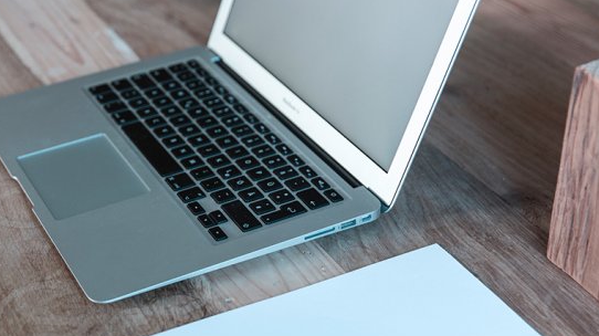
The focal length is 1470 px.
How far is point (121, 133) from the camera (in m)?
1.350
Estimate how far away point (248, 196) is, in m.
1.238
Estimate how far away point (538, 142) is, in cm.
133.9
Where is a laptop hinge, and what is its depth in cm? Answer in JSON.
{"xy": [291, 126], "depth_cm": 132.9}
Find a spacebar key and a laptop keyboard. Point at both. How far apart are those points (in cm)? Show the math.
Spacebar key: at (151, 149), depth ≈ 131.6 cm
Laptop keyboard: at (213, 150), depth ≈ 130.2 cm
Offset across the image ≈ 5.6 cm
Depth offset = 131.6 − 130.2 = 1.4 cm
Total distance = √(offset across the image² + depth offset²) = √(5.6² + 1.4²) = 5.8 cm
